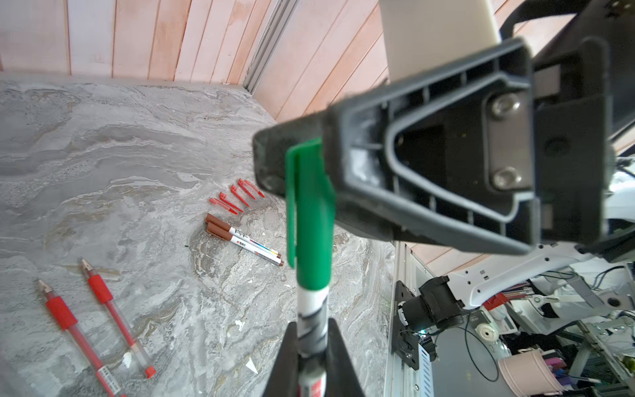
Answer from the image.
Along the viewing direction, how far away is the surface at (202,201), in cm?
38.0
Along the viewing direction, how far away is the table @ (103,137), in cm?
33.5
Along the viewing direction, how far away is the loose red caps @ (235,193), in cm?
43.1
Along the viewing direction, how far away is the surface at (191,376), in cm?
24.1
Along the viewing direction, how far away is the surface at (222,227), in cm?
36.1
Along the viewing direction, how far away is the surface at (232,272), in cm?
33.8
